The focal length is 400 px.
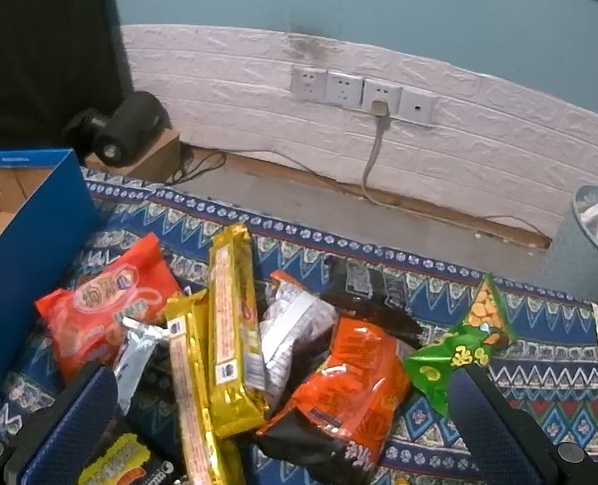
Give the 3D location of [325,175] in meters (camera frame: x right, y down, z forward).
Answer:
(0.072, -0.181, 1.060)

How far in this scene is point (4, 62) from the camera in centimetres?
61.8

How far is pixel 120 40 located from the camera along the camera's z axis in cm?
92.6

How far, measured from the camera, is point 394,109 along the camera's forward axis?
85.7 cm

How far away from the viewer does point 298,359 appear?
325 mm

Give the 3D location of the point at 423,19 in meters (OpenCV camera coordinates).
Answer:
(0.253, -0.449, 0.683)

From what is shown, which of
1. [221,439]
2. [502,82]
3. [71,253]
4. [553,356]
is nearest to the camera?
[221,439]

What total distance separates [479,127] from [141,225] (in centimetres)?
73.3

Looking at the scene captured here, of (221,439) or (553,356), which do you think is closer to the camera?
(221,439)

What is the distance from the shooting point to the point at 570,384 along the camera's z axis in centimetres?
32.0

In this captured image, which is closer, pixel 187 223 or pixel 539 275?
pixel 187 223

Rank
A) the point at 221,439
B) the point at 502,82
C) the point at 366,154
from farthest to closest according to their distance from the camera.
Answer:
the point at 366,154, the point at 502,82, the point at 221,439

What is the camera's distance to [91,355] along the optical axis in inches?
12.63

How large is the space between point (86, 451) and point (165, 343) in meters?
0.269

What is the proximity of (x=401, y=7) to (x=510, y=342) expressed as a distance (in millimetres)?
661

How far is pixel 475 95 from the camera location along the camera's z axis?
0.755m

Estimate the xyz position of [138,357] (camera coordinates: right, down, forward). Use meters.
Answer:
(-0.139, 0.100, 0.318)

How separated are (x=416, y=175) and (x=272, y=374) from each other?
30.41 inches

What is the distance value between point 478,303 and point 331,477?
0.670 ft

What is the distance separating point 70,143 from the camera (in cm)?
90.5

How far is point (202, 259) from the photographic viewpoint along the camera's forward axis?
0.431 meters

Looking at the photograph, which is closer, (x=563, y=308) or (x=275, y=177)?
(x=563, y=308)

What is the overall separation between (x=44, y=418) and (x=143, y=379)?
11.66 inches
